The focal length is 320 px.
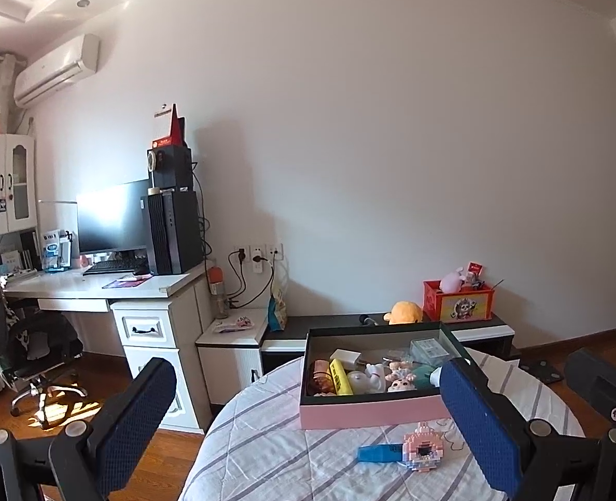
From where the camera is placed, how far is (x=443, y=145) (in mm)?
1503

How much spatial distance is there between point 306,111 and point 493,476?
165.6cm

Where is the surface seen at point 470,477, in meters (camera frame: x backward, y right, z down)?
(-0.272, 0.195, 0.266)

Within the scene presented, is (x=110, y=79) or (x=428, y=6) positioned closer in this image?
(x=428, y=6)

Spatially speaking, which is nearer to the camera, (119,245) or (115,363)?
(119,245)

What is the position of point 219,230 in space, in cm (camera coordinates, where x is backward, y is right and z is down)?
(-163.6, -46.4, -10.8)

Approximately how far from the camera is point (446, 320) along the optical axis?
1.414 meters

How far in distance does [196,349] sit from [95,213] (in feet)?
3.205

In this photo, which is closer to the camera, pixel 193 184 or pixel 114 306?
pixel 114 306

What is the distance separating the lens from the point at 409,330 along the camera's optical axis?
2.027ft

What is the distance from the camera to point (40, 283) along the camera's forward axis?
1.339m

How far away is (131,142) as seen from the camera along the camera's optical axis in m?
1.597

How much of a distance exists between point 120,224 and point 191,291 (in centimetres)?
60.4

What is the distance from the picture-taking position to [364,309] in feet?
5.418

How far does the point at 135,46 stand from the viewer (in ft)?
4.933

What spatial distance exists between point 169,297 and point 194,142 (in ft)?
2.842

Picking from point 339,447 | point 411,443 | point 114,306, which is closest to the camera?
point 411,443

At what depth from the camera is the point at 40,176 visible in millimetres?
1679

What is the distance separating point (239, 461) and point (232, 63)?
5.820ft

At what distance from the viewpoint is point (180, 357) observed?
3.894 ft

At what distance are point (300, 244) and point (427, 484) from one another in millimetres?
1389

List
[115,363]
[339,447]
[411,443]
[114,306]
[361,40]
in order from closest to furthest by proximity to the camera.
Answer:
[411,443], [339,447], [114,306], [361,40], [115,363]

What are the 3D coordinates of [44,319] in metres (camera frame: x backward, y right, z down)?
(-1.244, -1.410, 0.347)
